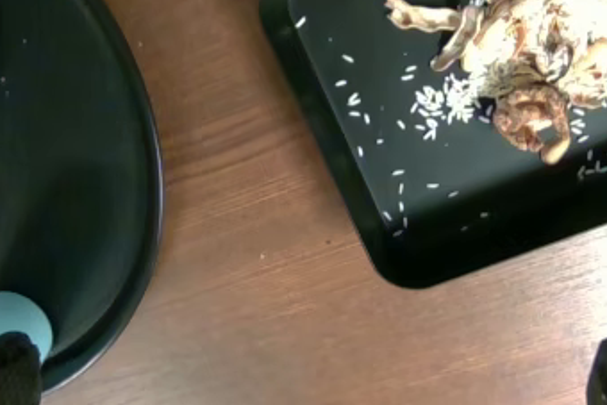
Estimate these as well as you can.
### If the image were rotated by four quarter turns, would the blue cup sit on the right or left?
Left

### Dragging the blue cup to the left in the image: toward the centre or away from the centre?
Away from the centre

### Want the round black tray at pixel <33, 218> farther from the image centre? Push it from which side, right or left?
Right

